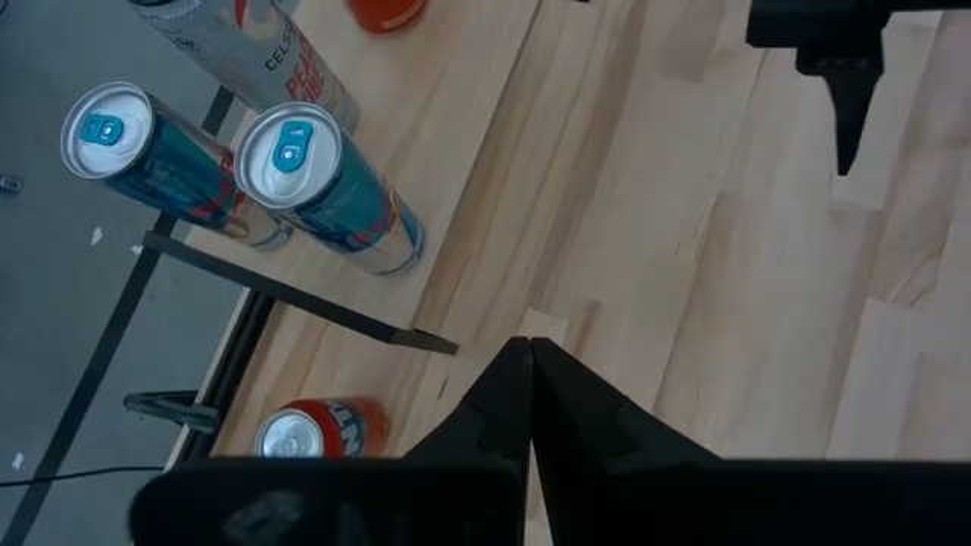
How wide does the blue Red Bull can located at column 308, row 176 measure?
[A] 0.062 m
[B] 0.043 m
B
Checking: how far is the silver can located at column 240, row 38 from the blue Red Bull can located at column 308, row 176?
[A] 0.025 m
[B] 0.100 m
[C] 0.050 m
B
